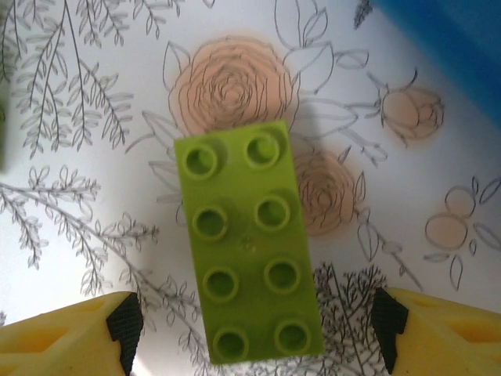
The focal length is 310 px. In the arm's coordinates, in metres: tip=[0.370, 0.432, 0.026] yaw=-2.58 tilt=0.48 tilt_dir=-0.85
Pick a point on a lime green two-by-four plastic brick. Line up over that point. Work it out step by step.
Lime green two-by-four plastic brick: pixel (246, 243)
Spot straight below the gripper: (256, 304)
Offset right in the picture ≈ -0.001 m
Offset up in the picture ≈ 0.021 m
Picture right, in the arm's axes = (cos(yaw), sin(yaw)) = (cos(-2.58), sin(-2.58)) = (-0.846, -0.533)
Picture up, in the arm's axes = (-sin(yaw), cos(yaw)) = (0.533, -0.846)
Move = offset right * picture right + offset up * picture up = -0.001 * (-0.846, -0.533) + 0.021 * (0.533, -0.846) = (0.012, -0.017) m
New position = tip + move = (0.370, 0.432) + (0.012, -0.017) = (0.382, 0.415) m
Length of the move = sqrt(0.012^2 + (-0.017)^2) = 0.021 m
Lined up before moving (within 0.02 m)? 0.021 >= 0.02, so no
